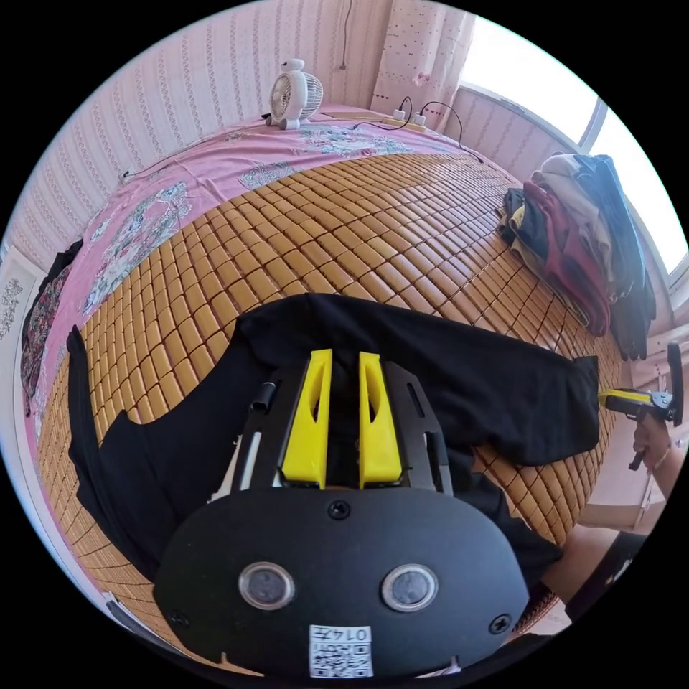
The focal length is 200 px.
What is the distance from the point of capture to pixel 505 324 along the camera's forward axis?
10.05 inches

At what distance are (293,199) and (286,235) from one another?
11.6 cm

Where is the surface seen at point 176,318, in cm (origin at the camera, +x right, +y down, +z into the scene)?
(-24.6, -4.8, 22.8)

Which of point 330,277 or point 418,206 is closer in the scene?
point 330,277

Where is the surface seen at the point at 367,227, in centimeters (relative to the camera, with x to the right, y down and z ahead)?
(3.4, -20.3, 29.5)

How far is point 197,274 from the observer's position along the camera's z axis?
25.2cm

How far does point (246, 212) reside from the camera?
30.3 cm

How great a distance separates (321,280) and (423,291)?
0.14 meters

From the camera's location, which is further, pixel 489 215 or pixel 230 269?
pixel 489 215

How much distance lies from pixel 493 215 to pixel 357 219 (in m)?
0.38

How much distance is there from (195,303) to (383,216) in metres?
0.34

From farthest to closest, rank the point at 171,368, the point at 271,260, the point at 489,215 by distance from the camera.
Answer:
the point at 489,215 → the point at 271,260 → the point at 171,368

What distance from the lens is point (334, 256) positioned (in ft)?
0.89

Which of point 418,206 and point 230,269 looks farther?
point 418,206

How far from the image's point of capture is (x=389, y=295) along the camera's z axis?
0.25 m

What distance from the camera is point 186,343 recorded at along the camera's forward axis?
217 millimetres

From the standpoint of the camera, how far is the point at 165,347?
0.21m

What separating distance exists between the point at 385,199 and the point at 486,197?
37.0 centimetres

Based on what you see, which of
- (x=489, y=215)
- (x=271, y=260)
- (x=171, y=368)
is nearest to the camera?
(x=171, y=368)

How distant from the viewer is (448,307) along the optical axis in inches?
10.06

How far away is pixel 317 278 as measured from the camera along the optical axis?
0.839 feet

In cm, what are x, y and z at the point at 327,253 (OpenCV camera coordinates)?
(-2.7, -14.1, 27.2)

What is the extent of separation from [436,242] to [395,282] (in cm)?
13.2
